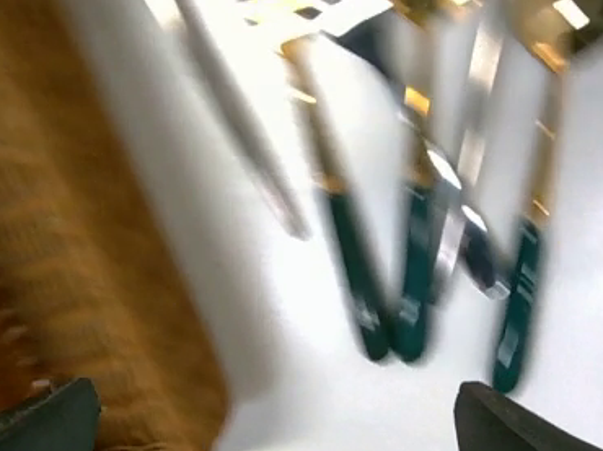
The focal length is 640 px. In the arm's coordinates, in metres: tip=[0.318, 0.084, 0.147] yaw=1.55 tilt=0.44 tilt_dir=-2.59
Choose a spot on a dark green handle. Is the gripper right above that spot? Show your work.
Dark green handle: pixel (365, 287)
Going straight down, the gripper lands at: (368, 207)
Offset right in the image ≈ 0.001 m
Offset up in the image ≈ -0.034 m
Image right, in the arm's axes = (cos(yaw), sin(yaw)) = (cos(1.55), sin(1.55)) = (0.021, 1.000)
Image up, in the arm's axes = (-sin(yaw), cos(yaw)) = (-1.000, 0.021)
Move = offset right × image right + offset up × image up = 0.001 × (0.021, 1.000) + (-0.034) × (-1.000, 0.021) = (0.034, 0.000) m
New position = tip + move = (0.318, 0.084) + (0.034, 0.000) = (0.352, 0.084) m
Distance to move = √(0.034² + 0.000²) = 0.034 m
Lined up (within 0.02 m)? 0.034 ≥ 0.02, so no
